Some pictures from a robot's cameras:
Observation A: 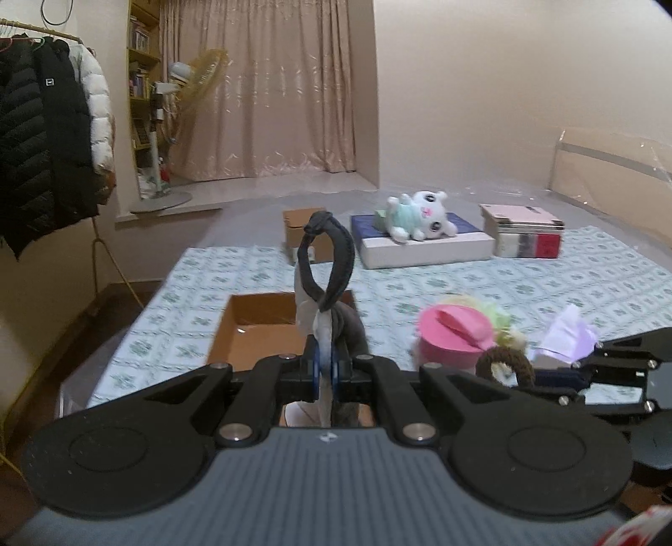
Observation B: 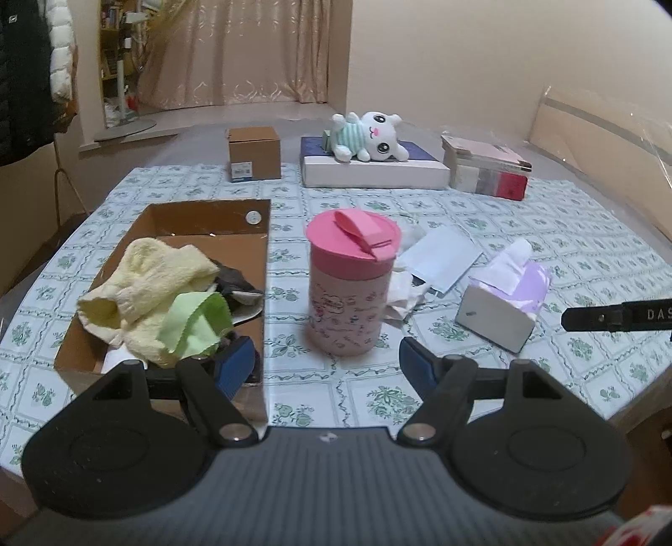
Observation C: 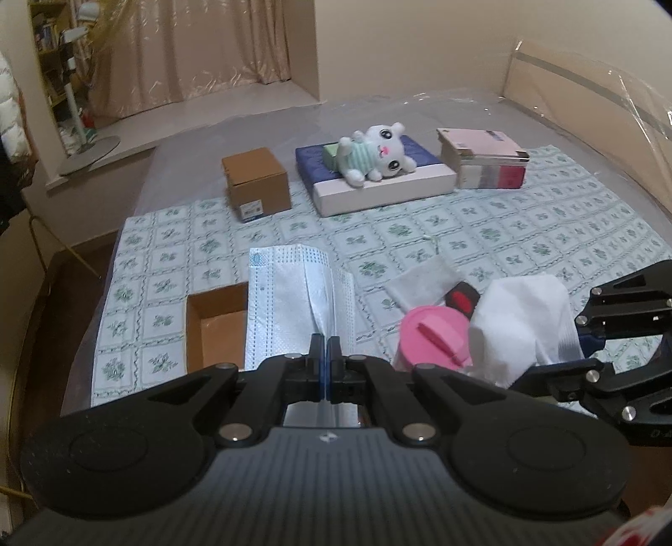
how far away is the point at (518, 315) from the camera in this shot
13.1 cm

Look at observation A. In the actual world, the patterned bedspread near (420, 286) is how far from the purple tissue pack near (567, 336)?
35.7 cm

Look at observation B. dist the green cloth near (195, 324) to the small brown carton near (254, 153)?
53.2 cm

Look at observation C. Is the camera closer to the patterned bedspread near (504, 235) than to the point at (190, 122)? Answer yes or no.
yes

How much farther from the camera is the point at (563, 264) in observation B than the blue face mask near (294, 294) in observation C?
33.1 cm

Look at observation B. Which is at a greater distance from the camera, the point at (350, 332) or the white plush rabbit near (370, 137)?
the white plush rabbit near (370, 137)

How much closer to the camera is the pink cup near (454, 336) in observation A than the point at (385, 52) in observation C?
95.2 cm

